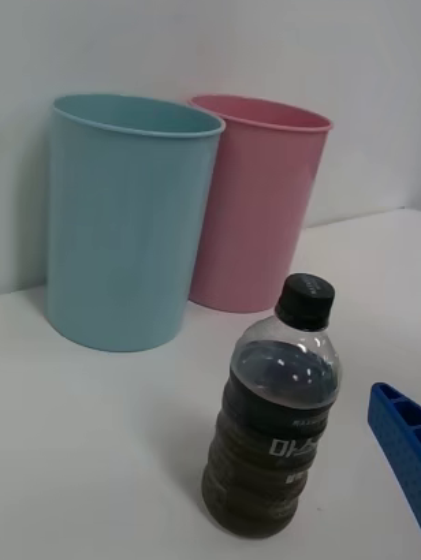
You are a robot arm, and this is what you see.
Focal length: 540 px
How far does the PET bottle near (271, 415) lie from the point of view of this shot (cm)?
32.5 centimeters.

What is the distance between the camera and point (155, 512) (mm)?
380 millimeters.

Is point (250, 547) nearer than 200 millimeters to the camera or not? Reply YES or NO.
NO.

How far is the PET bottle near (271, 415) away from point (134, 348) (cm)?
23.8 centimeters.

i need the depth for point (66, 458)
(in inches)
16.0 inches.

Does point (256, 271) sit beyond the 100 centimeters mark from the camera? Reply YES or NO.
NO.

